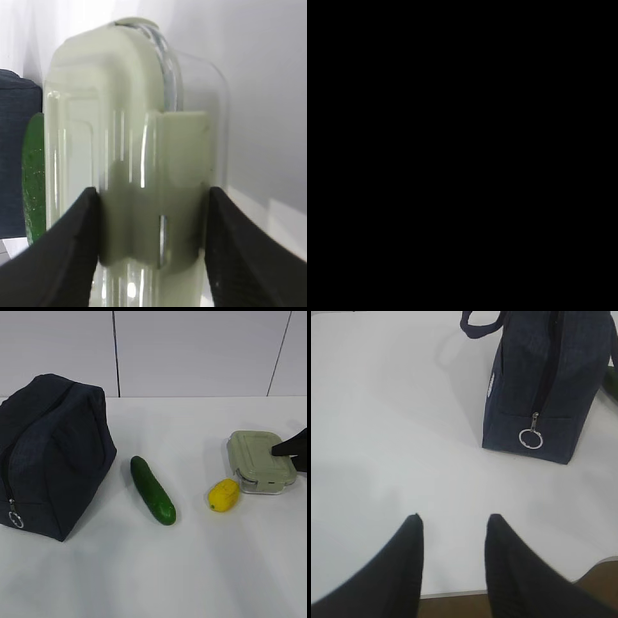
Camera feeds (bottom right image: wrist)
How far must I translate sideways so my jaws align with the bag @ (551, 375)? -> From here, 7.4 centimeters to the right.
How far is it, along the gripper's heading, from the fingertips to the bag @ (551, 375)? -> Close to 14.5 centimeters.
